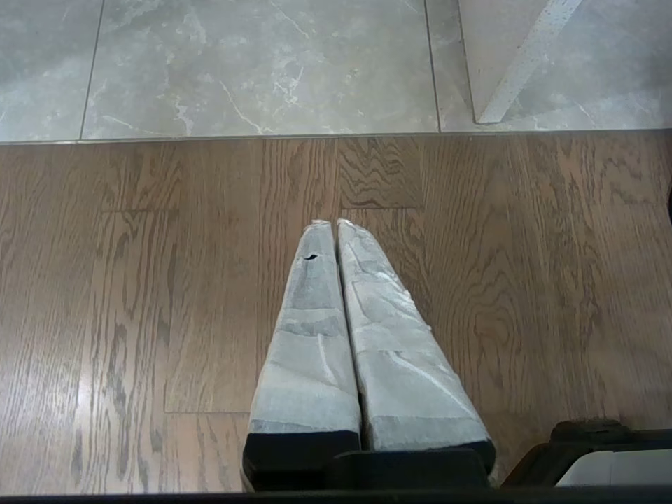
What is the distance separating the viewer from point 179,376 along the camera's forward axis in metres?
0.63

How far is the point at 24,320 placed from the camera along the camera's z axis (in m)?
0.64

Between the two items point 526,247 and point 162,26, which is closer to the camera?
point 526,247

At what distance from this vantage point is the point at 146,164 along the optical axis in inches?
29.05

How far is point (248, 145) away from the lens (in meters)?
0.76

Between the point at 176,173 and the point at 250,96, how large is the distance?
190mm

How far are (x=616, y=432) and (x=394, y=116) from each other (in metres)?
0.55

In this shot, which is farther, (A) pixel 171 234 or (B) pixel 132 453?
(A) pixel 171 234

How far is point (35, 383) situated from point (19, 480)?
12.9 cm

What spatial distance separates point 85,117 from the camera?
0.76m

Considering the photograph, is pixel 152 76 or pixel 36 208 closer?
pixel 36 208

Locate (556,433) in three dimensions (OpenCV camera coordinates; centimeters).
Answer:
(28.1, 23.4, 60.8)

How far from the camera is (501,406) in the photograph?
2.151ft

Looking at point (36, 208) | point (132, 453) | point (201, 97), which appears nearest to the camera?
point (132, 453)

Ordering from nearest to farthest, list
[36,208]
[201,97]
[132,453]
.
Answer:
[132,453], [36,208], [201,97]

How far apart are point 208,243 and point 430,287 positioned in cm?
34.8

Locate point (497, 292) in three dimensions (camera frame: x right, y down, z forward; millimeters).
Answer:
(238, 61, 707)

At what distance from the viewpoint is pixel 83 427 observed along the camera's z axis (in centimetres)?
60.4

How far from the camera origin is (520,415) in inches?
25.74

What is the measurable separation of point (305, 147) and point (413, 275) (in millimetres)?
275

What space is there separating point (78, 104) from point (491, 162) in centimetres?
71.5

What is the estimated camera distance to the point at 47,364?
627mm

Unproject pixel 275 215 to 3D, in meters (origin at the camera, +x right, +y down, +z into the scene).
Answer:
(-0.098, -0.057, 0.723)
